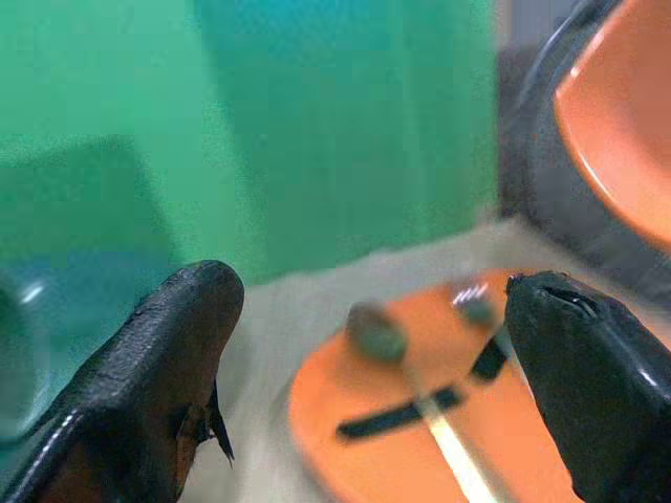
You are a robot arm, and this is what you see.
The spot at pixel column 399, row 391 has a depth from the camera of 25.9 cm.
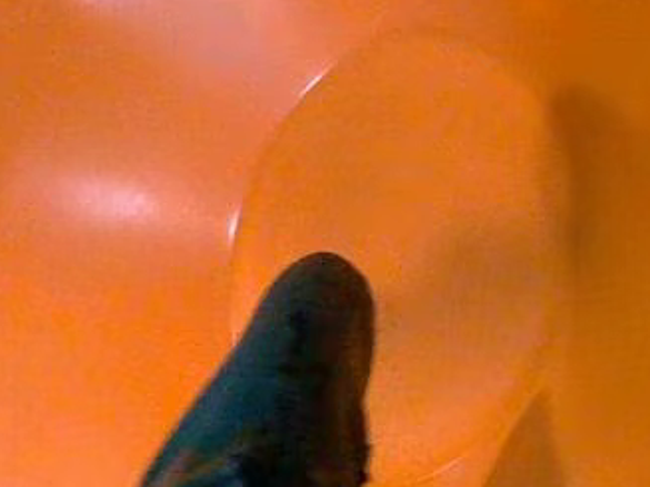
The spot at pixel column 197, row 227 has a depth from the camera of 19.6 cm.
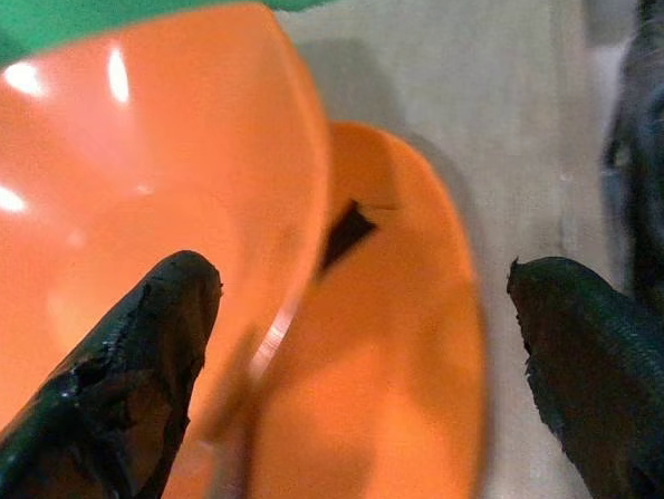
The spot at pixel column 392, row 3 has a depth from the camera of 22.0 cm.
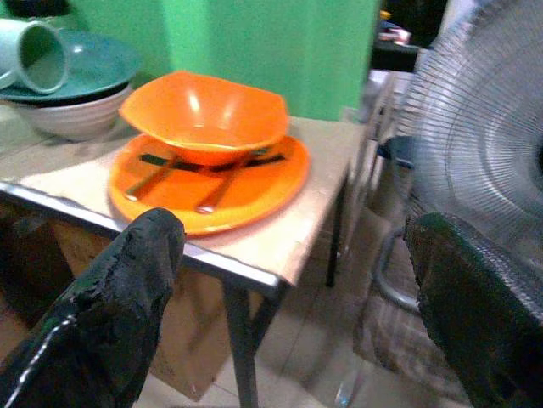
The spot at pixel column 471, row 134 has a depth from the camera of 45.9 cm.
